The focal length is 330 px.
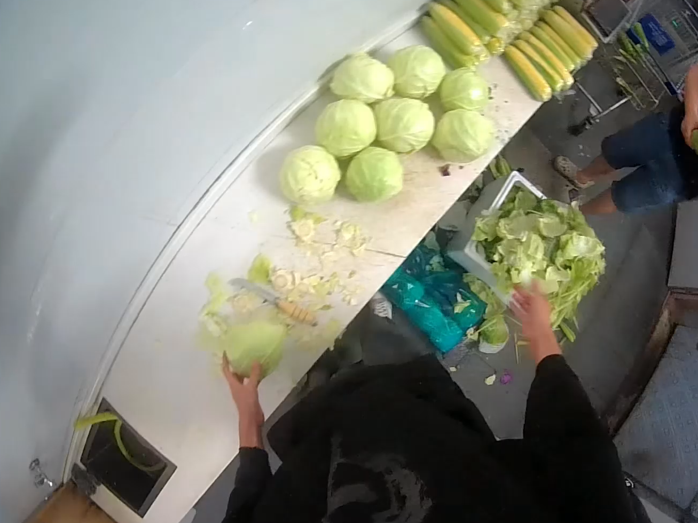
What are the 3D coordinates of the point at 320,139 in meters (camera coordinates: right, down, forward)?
(-0.068, -0.262, 0.675)

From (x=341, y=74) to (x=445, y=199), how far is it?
0.39 metres

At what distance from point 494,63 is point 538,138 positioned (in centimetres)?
111.1

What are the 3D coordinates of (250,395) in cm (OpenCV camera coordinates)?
(-20.1, 25.8, 58.5)

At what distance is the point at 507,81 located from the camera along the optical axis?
2.488ft

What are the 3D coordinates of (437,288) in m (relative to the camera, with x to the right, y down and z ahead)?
(0.396, 0.120, 1.429)

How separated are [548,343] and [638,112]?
1432 millimetres

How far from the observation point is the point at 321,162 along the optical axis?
665 mm

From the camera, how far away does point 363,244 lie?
2.445ft

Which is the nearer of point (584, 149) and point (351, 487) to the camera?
point (351, 487)

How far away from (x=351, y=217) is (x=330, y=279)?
0.15m

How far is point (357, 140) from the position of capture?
2.136ft

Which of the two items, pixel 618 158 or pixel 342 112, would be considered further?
pixel 618 158

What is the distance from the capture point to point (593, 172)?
4.863 feet

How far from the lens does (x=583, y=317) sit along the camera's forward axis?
1.93 meters

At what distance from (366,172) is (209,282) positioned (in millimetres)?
432

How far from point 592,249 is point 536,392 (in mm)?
906

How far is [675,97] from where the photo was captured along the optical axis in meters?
0.77

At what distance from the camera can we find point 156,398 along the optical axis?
71.1 cm

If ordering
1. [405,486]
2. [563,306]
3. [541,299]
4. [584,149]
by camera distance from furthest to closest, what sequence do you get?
[584,149] > [563,306] > [541,299] > [405,486]

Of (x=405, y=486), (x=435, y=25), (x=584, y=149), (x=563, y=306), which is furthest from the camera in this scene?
(x=584, y=149)

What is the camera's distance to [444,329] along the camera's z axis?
1375mm

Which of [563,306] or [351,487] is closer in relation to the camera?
[351,487]
